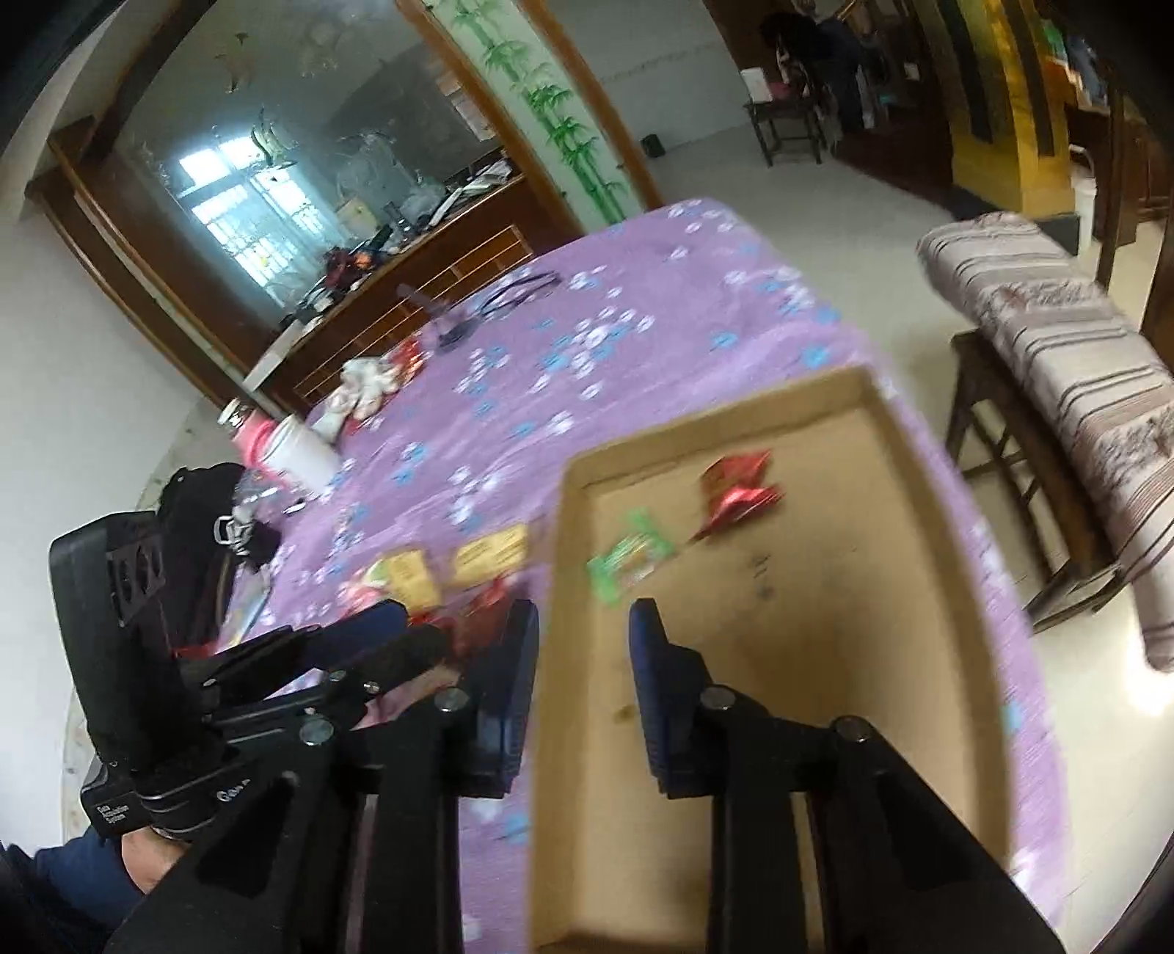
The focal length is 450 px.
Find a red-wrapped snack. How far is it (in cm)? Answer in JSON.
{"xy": [731, 485], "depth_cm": 22.3}
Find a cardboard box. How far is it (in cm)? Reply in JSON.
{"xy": [837, 604], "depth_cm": 19.1}
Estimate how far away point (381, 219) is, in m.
1.117
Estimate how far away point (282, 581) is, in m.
0.504
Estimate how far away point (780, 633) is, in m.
0.199
